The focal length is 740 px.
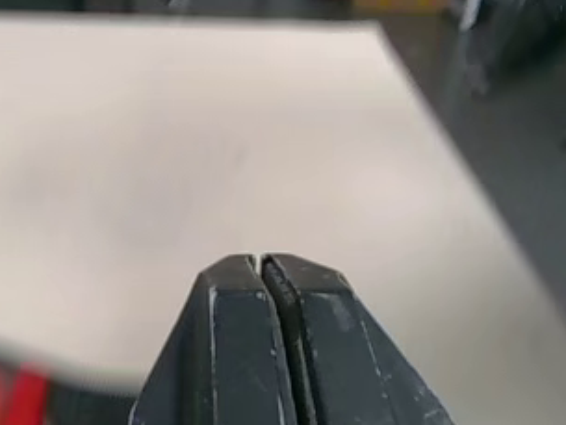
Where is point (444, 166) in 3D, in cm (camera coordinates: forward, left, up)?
(44.6, -9.4, 2.7)

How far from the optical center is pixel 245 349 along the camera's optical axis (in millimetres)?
71

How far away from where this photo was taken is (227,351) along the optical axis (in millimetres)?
71

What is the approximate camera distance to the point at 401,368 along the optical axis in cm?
7.3

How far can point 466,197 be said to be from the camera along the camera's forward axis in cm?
41.7

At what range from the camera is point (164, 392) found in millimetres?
70

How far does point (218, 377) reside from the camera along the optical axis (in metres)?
0.068

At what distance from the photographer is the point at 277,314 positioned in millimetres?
78

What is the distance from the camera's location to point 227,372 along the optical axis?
2.70 inches

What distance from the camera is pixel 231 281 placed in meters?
0.083
